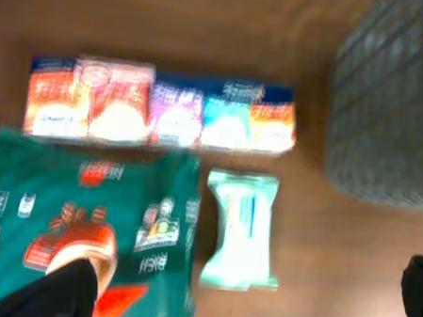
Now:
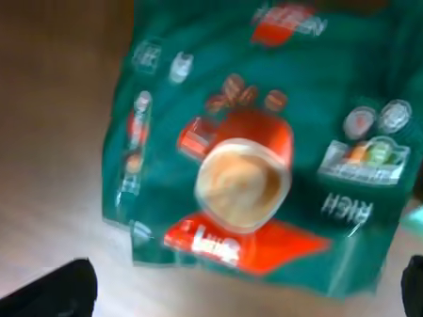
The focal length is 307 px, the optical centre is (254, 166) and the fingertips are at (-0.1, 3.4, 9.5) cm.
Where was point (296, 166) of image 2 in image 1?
[119, 250]
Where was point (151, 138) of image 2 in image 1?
out of view
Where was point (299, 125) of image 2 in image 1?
[116, 225]
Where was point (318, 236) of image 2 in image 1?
[140, 284]
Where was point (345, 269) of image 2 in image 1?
[161, 300]
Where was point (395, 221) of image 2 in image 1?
[182, 265]
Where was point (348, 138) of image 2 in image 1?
[146, 227]
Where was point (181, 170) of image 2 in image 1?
[26, 279]
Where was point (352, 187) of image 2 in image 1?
[153, 250]
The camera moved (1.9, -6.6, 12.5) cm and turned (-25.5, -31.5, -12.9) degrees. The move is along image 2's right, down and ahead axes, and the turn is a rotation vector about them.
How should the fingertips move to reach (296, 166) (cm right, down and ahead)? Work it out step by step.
In image 1: (119, 250)
Lens distortion: small
Without the rotation = (119, 250) rotated by (25.5, 31.5, 12.9) degrees = (299, 96)
Shift in y = 96 - 166 = -70 px
Pixels from centre = 96 - 166 = -70 px
Depth = (focal length * move down - pixels from centre * move ahead) / shift = (307 * (-6.6) - (-70) * 12.5) / (-70) = (-2026.2 - (-875)) / (-70) = -1151.2 / (-70) = 16.4 cm
Right of the camera = (x - centre x) * depth / focal length = (296 - 254) * 16.4 / 307 = 2.2 cm
Down from the camera = (y - centre y) * depth / focal length = (166 - 166) * 16.4 / 307 = 0.0 cm
From the fingertips = (right, down, depth) - fingertips = (2.2, 0.0, 16.4) - (-0.1, 3.4, 9.5) = (2.3, -3.4, 6.9) cm
Is that point where the fingertips would close? no
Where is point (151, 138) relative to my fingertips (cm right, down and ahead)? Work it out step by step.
In image 1: out of view, so can't triangulate
Depth by eye: about 19.1 cm
Right of the camera = (x - centre x) * depth / focal length = (151 - 254) * 19.1 / 307 = -6.4 cm
Down from the camera = (y - centre y) * depth / focal length = (138 - 166) * 19.1 / 307 = -1.7 cm
From the fingertips = (right, down, depth) - fingertips = (-6.4, -1.7, 19.1) - (-0.1, 3.4, 9.5) = (-6.3, -5.1, 9.6) cm
Is that point where the fingertips would close? no
